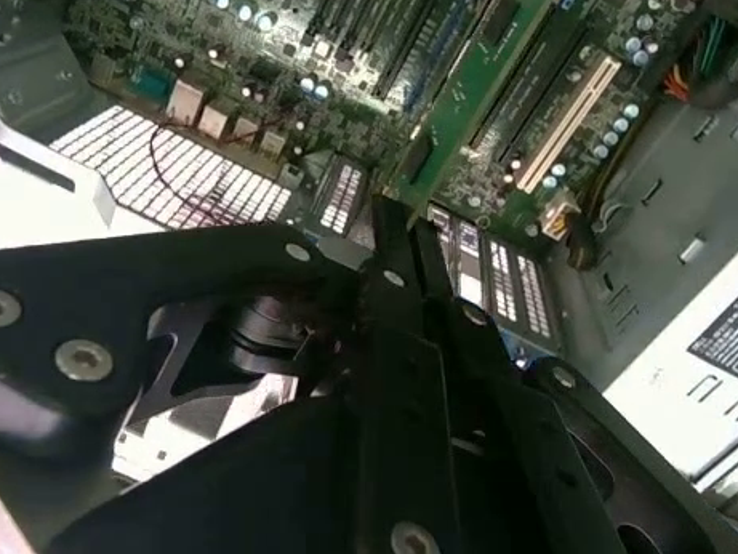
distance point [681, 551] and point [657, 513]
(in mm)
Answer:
6 mm
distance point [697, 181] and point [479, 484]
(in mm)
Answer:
254 mm
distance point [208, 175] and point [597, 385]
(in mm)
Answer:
222 mm
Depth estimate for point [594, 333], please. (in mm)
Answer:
314 mm
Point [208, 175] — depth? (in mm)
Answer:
340 mm
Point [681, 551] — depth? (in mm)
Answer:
96 mm
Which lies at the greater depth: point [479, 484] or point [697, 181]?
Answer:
point [697, 181]
